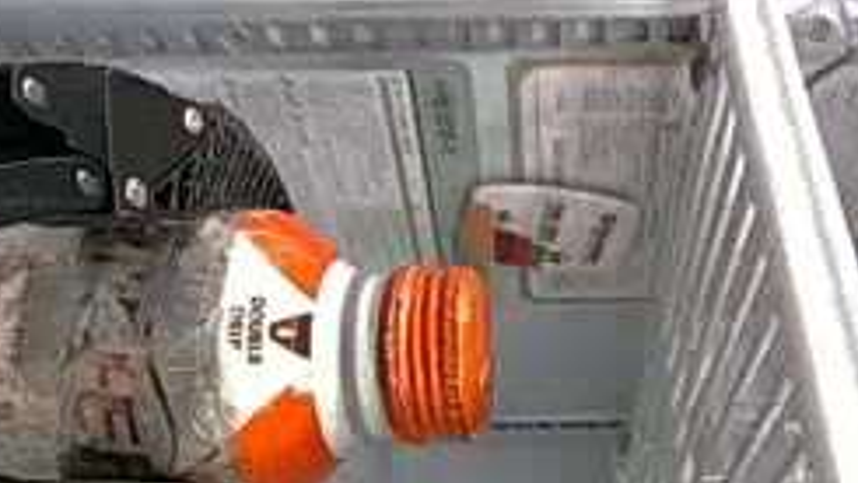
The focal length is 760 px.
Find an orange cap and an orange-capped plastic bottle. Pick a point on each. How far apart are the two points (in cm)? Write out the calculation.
Orange cap: at (439, 306), depth: about 15.4 cm
Orange-capped plastic bottle: at (194, 355), depth: about 13.9 cm
Gap across the image: about 4.4 cm
Depth gap = 15.4 - 13.9 = 1.5 cm
Straight-line distance = sqrt(gap across the image^2 + depth gap^2) = sqrt(4.4^2 + 1.5^2) = 4.6 cm
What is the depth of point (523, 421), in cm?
47.0
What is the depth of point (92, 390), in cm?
14.0
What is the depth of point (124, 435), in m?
0.141
